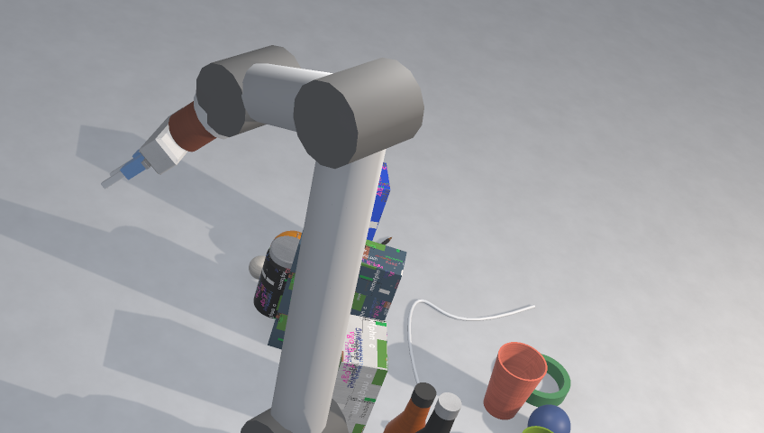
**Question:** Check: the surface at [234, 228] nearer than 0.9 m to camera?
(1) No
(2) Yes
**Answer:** 1

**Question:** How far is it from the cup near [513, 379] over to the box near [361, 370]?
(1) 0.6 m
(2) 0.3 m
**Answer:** 2

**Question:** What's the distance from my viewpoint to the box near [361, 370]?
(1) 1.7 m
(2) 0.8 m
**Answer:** 1

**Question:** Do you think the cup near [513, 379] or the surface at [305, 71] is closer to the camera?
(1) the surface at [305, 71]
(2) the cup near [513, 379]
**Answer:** 1

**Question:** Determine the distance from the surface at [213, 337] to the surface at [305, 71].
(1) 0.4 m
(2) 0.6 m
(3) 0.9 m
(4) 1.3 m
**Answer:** 2

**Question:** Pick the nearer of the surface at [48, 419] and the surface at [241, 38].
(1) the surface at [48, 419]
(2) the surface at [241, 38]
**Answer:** 1

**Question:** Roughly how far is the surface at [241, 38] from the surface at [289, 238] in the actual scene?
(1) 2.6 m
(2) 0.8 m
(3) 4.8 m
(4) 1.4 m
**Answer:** 2

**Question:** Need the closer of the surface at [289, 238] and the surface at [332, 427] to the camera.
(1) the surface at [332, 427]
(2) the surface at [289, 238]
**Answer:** 1

